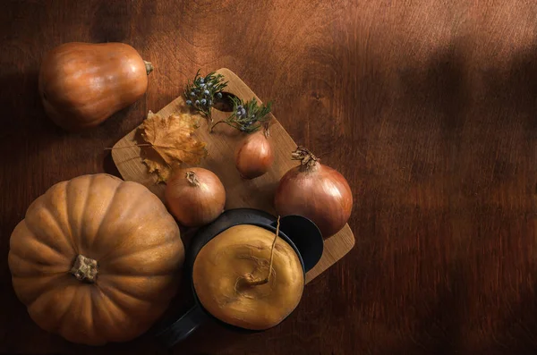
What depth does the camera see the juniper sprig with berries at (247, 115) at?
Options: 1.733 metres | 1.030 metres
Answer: 1.030 metres
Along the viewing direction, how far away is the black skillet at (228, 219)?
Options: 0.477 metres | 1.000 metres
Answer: 1.000 metres
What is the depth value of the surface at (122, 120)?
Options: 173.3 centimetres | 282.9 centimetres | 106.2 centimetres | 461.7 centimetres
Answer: 106.2 centimetres
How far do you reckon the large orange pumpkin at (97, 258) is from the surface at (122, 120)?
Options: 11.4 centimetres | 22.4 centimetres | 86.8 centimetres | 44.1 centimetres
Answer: 22.4 centimetres
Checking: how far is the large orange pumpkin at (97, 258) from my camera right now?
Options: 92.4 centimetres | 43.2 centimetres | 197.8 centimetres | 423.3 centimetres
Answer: 92.4 centimetres
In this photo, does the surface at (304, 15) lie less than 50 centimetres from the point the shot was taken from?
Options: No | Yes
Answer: No
